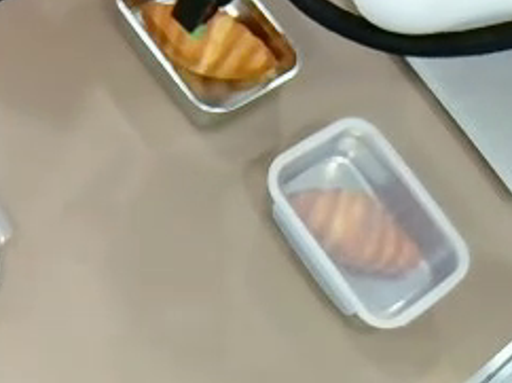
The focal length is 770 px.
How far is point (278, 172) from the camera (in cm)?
69.6
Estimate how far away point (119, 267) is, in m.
0.70
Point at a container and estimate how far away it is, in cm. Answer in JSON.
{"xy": [345, 155], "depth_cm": 75.9}
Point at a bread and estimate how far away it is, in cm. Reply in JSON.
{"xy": [356, 229], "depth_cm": 74.9}
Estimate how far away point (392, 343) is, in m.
0.72
